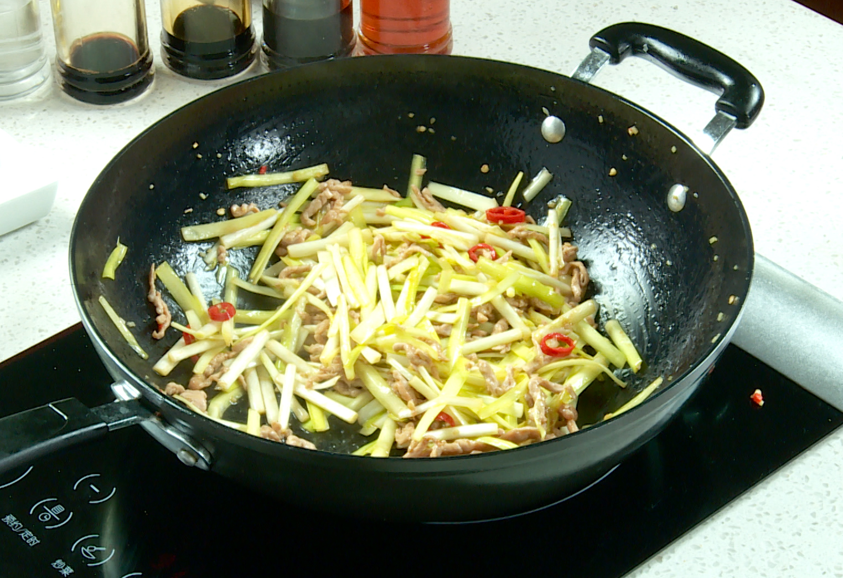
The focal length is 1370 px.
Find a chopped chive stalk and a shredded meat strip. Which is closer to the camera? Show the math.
Chopped chive stalk: at (278, 177), depth ~ 74.7 cm
Shredded meat strip: at (446, 447), depth ~ 61.1 cm
Comparison: 61.1 < 74.7
Closer to the camera: shredded meat strip
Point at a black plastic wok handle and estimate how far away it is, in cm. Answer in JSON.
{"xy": [686, 64], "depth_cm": 70.3}
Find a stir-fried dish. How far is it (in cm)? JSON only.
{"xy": [392, 319], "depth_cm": 68.8}
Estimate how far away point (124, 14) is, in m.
0.78
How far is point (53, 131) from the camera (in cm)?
79.7
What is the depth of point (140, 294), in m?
0.68
